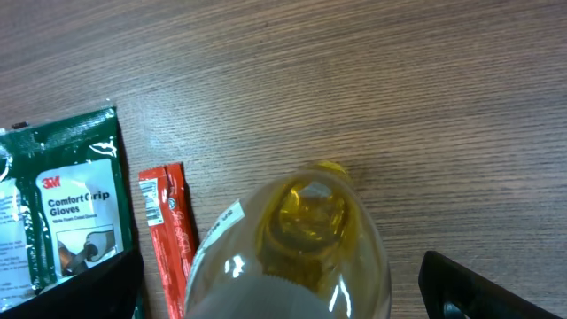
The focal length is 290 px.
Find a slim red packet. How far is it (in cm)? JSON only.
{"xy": [162, 181], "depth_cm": 20.4}
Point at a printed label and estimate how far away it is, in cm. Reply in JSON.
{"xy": [77, 190], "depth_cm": 21.2}
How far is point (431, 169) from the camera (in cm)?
17.5
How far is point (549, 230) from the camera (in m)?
0.163
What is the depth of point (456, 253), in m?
0.173
